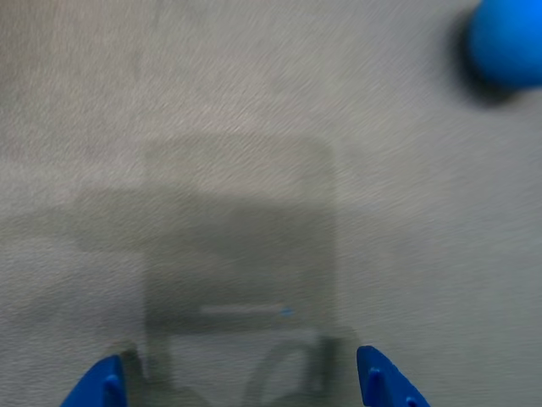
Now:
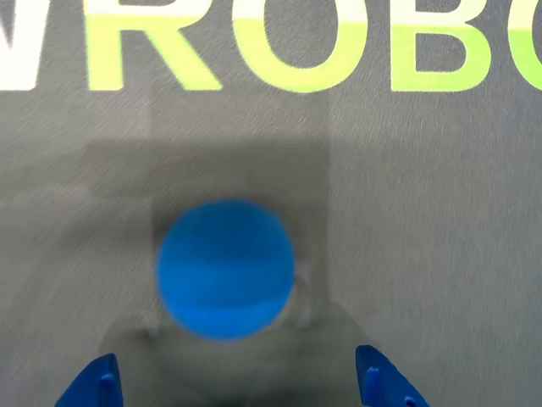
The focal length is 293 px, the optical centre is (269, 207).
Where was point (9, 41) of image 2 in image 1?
out of view
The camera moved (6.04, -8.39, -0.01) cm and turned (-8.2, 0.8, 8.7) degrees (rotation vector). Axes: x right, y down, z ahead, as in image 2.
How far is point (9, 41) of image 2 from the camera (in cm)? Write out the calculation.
Same point in image 1: out of view, so can't triangulate
Estimated depth ≈ 8.1 cm
